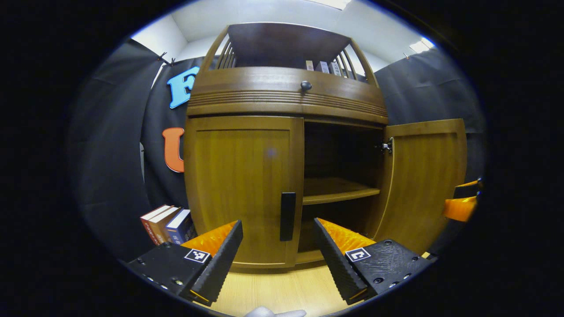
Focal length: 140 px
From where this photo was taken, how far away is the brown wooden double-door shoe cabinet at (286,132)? Depth: 30.0 centimeters.
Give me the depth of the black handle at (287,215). The camera is 28.8 centimeters from the black handle at (287,215).
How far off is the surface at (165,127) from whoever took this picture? 64.3 centimeters.
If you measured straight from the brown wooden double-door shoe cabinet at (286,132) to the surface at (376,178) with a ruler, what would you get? Close to 34.1 centimeters.
